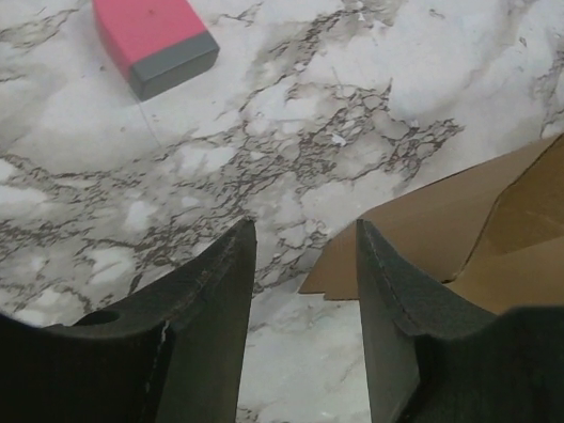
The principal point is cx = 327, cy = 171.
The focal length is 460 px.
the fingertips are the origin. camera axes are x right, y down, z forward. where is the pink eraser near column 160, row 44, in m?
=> (-0.069, -0.077, 0.062)
